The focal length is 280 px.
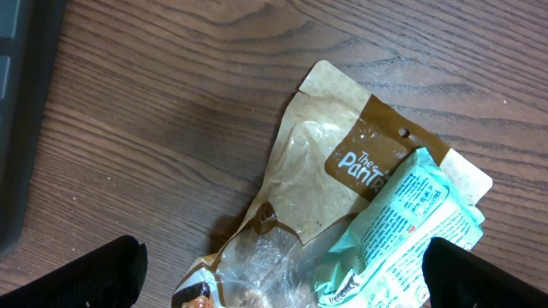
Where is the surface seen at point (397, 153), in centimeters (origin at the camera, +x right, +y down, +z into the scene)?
(8.1, 0.0, 18.4)

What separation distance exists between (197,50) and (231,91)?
0.121 feet

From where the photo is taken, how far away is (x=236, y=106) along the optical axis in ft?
0.660

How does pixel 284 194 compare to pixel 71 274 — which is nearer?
pixel 71 274

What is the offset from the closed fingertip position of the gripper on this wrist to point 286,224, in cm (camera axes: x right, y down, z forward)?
(0.8, 1.3, 8.7)

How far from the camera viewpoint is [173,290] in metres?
0.242

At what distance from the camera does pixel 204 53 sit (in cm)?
19.4

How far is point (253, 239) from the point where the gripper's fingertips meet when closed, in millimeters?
95

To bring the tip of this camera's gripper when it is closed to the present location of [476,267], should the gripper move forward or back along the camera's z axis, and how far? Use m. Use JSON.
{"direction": "back", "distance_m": 0.024}

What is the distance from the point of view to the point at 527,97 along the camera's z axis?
0.185 m

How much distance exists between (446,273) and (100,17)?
24.5 cm

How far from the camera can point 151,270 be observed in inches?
9.43

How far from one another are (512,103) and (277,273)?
0.645ft

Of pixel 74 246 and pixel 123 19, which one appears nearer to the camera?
pixel 123 19

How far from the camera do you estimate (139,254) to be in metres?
0.094

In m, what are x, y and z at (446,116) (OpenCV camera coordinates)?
(0.119, -0.026, 0.192)

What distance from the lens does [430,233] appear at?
17.5 centimetres

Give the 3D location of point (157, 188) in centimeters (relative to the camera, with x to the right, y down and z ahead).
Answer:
(-9.3, 2.8, 22.1)

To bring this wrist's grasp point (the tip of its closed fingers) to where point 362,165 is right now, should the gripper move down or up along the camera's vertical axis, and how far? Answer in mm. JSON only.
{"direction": "up", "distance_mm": 26}

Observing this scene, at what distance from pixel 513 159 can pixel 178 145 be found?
24.3 cm

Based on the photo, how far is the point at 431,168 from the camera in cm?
17.6

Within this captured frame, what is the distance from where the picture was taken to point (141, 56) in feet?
0.651

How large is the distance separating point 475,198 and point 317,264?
127 mm

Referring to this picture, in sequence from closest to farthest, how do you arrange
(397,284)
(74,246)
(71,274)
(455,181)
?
(71,274)
(397,284)
(455,181)
(74,246)

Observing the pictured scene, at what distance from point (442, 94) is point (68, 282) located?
217mm

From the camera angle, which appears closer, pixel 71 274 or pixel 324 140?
pixel 71 274

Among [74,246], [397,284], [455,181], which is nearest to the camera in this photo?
[397,284]
